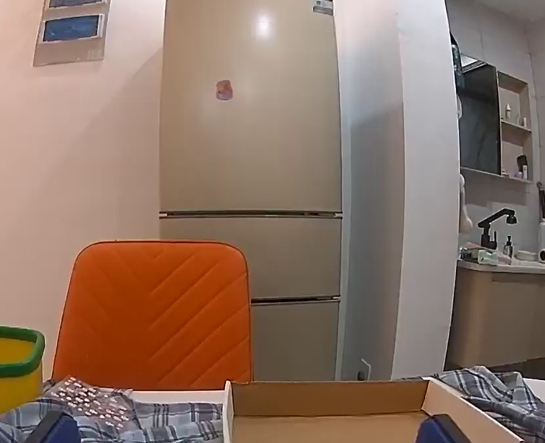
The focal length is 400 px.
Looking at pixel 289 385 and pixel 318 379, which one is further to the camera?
pixel 318 379

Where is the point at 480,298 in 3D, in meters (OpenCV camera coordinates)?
(0.790, 0.257, 1.358)

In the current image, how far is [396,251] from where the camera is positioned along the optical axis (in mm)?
1343

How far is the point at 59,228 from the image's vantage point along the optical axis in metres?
1.472

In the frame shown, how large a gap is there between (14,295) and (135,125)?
34.44 inches

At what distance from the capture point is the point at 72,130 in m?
1.479

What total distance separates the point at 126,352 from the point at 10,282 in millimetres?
1136

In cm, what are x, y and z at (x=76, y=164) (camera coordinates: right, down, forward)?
(-77.9, -25.9, 148.4)

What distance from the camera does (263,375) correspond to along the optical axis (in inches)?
44.23

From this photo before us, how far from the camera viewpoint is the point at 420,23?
1317mm

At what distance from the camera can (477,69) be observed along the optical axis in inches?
70.88

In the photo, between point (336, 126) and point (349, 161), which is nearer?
point (336, 126)

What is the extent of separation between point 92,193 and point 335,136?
965 mm

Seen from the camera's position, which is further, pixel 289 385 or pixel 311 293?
pixel 311 293

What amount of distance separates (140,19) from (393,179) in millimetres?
1229

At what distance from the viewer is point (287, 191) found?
3.729 ft

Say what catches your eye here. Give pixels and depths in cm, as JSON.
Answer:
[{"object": "orange chair", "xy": [156, 314], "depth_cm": 67.4}, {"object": "empty shallow cardboard box", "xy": [339, 438], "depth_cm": 34.9}]

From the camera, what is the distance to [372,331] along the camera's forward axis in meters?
1.470
